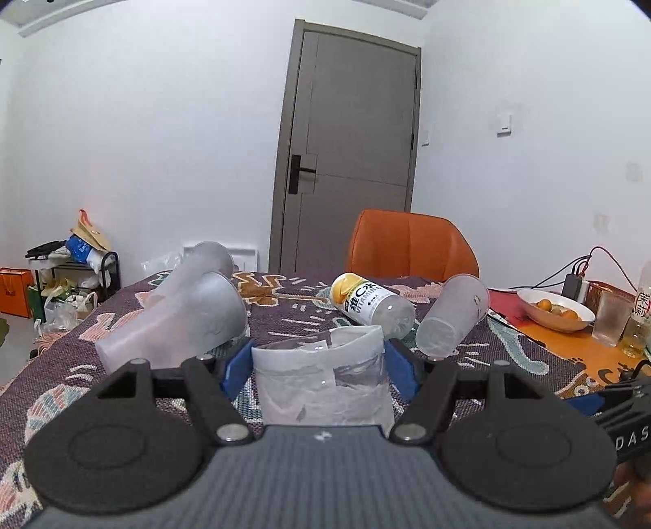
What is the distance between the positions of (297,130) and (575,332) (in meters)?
1.674

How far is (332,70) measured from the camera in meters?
1.587

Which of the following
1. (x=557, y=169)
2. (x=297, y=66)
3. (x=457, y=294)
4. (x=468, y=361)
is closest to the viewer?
(x=468, y=361)

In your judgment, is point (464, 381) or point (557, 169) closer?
point (464, 381)

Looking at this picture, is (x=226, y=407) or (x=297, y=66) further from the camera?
(x=297, y=66)

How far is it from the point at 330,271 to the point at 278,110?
1.048m

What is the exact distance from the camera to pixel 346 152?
5.720ft

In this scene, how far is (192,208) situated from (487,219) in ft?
5.197

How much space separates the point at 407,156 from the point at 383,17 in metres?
1.081

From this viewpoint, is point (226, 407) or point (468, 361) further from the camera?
point (468, 361)

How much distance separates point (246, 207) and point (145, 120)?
87.8cm

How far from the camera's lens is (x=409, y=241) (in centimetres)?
97.6

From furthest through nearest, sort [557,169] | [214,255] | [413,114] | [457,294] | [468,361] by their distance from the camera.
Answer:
[413,114] → [557,169] → [214,255] → [457,294] → [468,361]

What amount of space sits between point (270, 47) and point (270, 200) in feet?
3.319

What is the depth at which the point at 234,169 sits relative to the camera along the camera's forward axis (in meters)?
1.654

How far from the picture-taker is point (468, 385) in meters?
0.087

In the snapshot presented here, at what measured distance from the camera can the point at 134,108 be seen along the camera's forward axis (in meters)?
1.398

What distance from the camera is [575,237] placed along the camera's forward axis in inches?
28.71

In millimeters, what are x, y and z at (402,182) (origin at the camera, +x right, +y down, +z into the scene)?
(522, -576, 1861)

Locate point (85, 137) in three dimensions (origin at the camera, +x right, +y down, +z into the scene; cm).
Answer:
(-151.3, -85.6, 134.4)

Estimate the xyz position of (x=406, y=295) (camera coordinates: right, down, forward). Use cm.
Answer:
(16.1, 4.5, 56.4)

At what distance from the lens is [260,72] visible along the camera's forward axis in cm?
152.3

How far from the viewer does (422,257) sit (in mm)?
968
